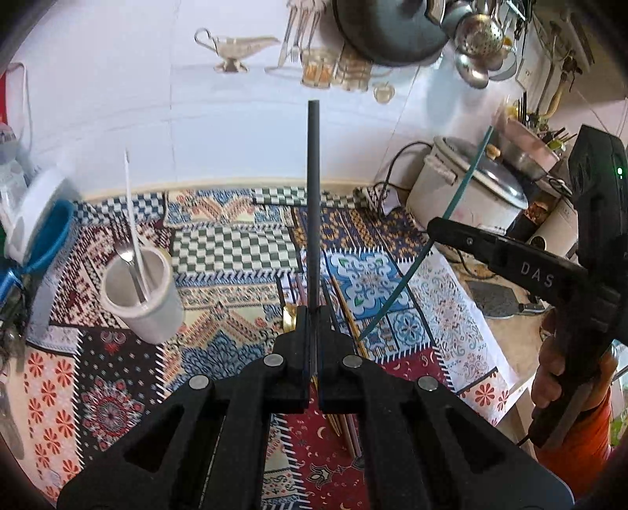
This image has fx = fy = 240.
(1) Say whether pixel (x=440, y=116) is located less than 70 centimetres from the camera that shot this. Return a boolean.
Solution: true
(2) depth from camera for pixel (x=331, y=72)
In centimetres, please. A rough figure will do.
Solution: 33 centimetres
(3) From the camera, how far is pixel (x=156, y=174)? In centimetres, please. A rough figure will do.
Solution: 37 centimetres
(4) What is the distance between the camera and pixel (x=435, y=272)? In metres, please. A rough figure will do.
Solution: 0.43 metres
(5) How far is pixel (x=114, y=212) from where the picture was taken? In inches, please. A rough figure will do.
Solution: 14 inches
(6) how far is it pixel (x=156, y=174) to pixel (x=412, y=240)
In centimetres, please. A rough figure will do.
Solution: 53 centimetres
